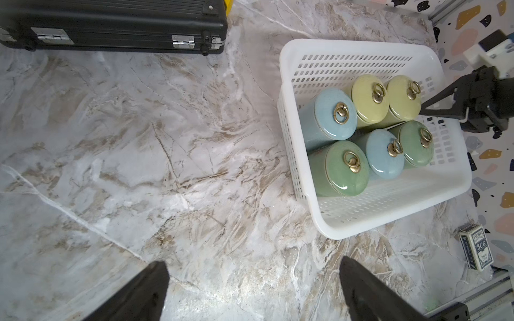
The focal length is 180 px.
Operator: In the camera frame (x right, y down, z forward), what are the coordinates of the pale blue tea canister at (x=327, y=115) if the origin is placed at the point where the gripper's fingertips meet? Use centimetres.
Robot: (10.7, -12.0, 16.7)
